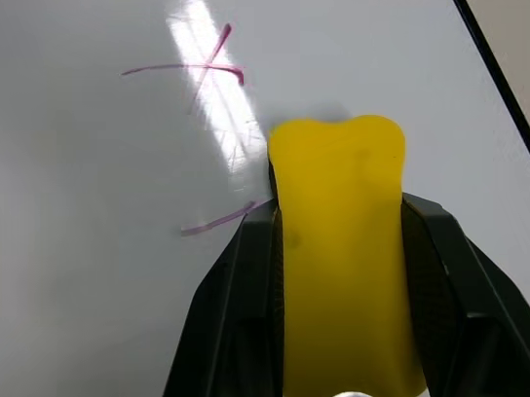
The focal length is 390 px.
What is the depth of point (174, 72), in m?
0.121
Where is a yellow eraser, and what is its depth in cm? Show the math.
Location: (343, 254)
Opposite edges: (337, 122), (355, 391)
Size in the image = sqrt((355 - 337)**2 + (391 - 122)**2) = 270 px
Real size ~ 6.0 cm
Depth = focal length * real size / size in the image = 390 * 6.0 / 270 = 8.7 cm
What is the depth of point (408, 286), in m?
0.083
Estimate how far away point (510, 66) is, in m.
0.132
